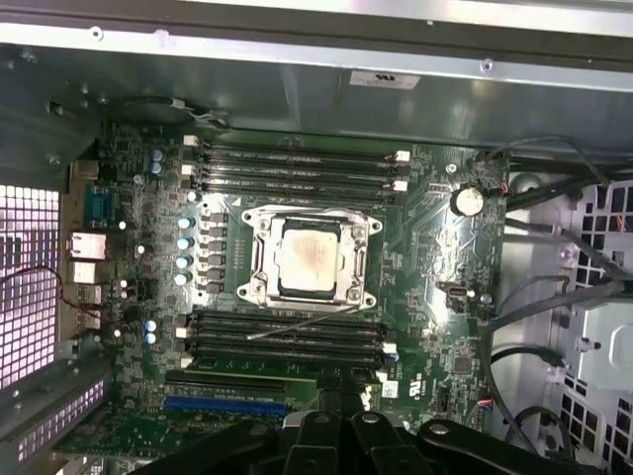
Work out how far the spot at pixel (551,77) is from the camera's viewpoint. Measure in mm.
Roughly 141 mm.
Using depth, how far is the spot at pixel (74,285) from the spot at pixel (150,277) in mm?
Straight line: 50 mm.
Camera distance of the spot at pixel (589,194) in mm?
Estimated at 295 mm.
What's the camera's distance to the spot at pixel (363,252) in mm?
It's roughly 290 mm from the lens.
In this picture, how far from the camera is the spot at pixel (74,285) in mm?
Approximately 275 mm.
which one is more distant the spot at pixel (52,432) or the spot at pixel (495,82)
Probably the spot at pixel (52,432).
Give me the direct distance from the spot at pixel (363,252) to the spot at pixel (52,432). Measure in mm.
~227 mm
